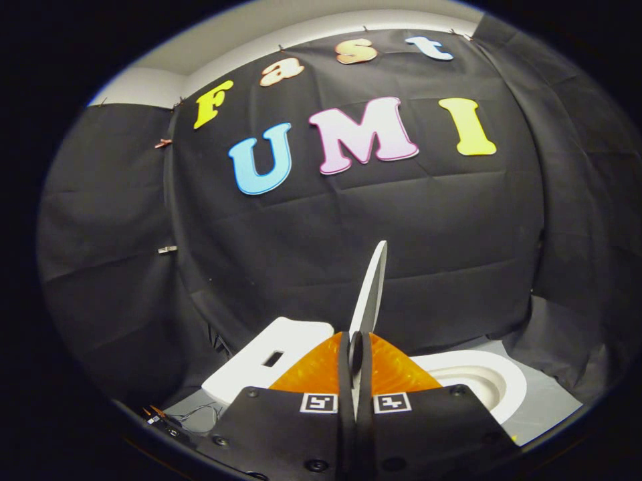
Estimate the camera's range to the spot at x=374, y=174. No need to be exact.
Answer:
69cm or so.
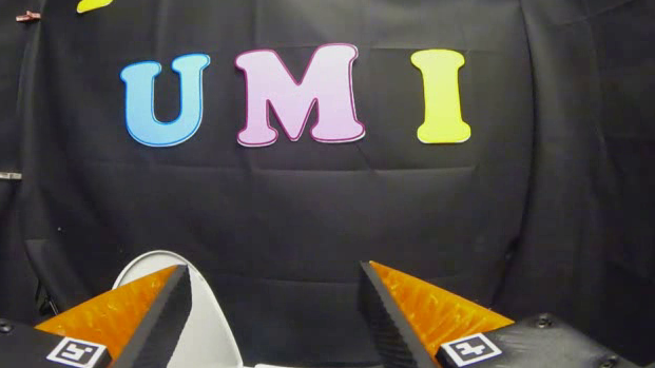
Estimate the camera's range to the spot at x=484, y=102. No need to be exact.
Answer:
92cm or so.
